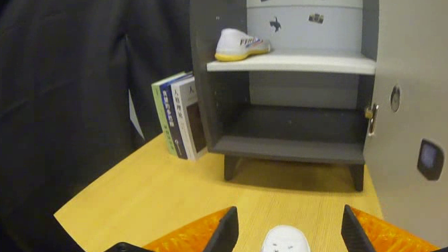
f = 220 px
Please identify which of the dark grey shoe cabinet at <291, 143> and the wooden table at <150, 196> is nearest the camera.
The dark grey shoe cabinet
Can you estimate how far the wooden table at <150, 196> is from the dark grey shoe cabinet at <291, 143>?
Around 38.0 cm
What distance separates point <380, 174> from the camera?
Around 26.3 cm
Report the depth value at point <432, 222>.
Around 11.0 cm
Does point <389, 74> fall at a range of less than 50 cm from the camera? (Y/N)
Y
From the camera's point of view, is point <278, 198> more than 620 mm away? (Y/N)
N
